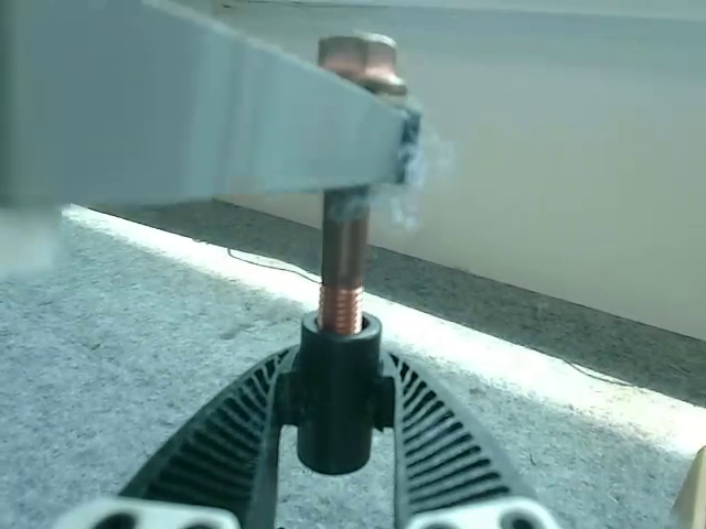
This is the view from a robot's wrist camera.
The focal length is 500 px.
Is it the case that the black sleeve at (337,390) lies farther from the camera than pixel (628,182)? no
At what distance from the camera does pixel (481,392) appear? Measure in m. about 0.35 m
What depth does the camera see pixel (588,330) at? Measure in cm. about 43 cm
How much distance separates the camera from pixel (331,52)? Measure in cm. about 10 cm
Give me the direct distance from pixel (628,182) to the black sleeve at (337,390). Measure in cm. about 39 cm
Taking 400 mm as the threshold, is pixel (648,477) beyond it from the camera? no
